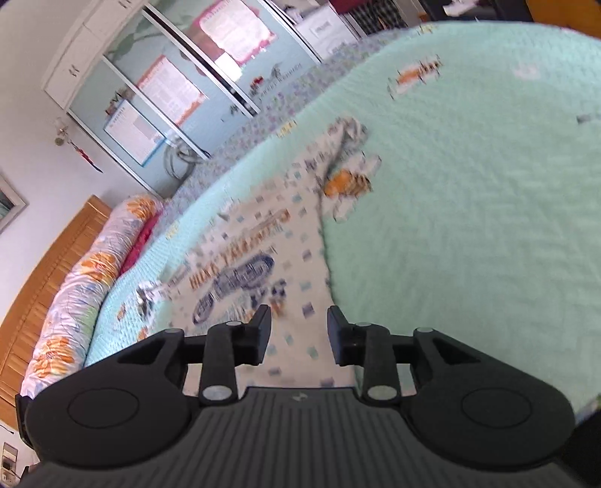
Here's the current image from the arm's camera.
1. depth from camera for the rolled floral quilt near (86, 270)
106.0 centimeters.
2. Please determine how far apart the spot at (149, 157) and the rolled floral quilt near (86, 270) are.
170.1 centimeters.
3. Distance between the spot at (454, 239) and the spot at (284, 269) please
20.6 centimeters.
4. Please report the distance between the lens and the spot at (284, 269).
34.7 centimeters.
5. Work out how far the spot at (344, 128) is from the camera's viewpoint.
42.1 centimeters.
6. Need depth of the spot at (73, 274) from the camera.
102.9 centimeters.
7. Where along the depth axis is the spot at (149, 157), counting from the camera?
236.8 centimeters.
